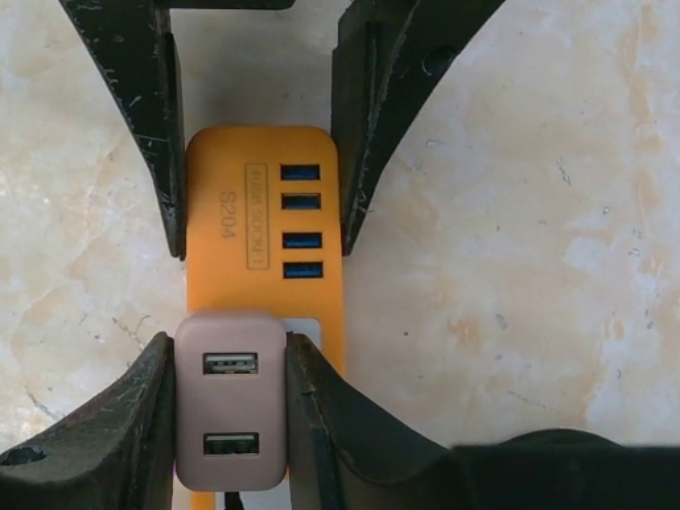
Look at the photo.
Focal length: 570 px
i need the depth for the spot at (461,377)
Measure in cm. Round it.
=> 22 centimetres.
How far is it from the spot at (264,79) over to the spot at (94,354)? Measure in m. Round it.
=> 0.12 metres.
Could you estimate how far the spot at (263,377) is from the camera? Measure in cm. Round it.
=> 13 centimetres.
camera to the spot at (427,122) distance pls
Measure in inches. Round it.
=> 9 inches.
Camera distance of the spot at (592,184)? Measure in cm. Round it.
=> 23 centimetres.
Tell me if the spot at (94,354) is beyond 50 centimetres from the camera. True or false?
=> False.
